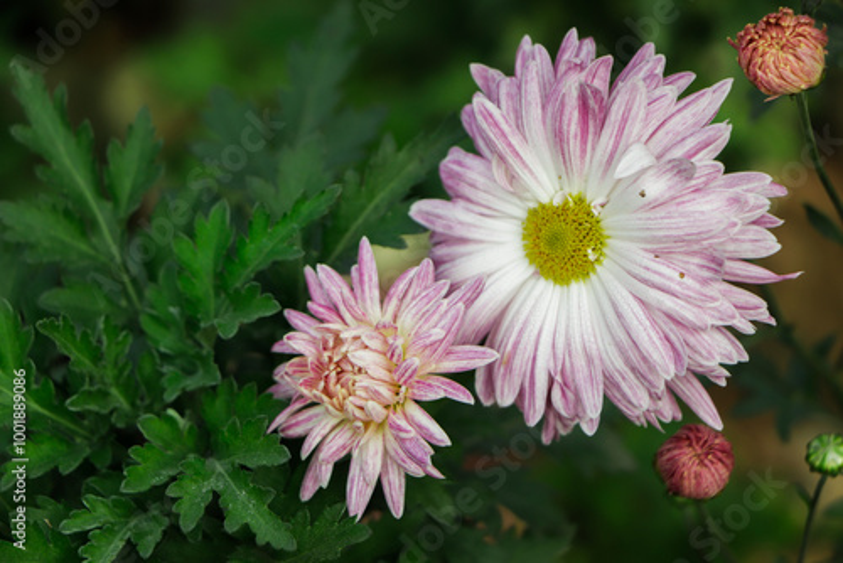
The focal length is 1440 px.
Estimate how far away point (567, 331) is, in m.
0.263
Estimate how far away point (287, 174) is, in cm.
29.6
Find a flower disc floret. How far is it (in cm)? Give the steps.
Position in the image: (563, 240)
Endpoints: (557, 204), (570, 282)
Span in the image = sqrt((570 - 557)**2 + (282 - 204)**2) = 79 px
True span ~ 1.5 cm
Distance from the camera = focal length * true span / span in the image = 1440 * 1.5 / 79 = 27.3 cm
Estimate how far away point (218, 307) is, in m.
0.275
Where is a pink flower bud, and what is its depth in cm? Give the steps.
Position in the image: (783, 53)
Endpoints: (739, 53), (825, 53)
Span in the image = 825 - 739 = 86 px
True span ~ 1.5 cm
Distance from the camera = focal length * true span / span in the image = 1440 * 1.5 / 86 = 25.1 cm
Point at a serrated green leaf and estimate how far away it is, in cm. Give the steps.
Position in the image: (64, 154)
Endpoints: (16, 63), (120, 265)
Span in the image = sqrt((120 - 16)**2 + (265 - 63)**2) = 227 px
True span ~ 4.7 cm
Distance from the camera = focal length * true span / span in the image = 1440 * 4.7 / 227 = 29.8 cm
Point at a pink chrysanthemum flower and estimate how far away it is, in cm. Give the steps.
Position in the image: (599, 236)
Endpoints: (565, 37), (639, 422)
Span in the image = sqrt((639 - 565)**2 + (422 - 37)**2) = 392 px
True span ~ 7.0 cm
Distance from the camera = focal length * true span / span in the image = 1440 * 7.0 / 392 = 25.7 cm
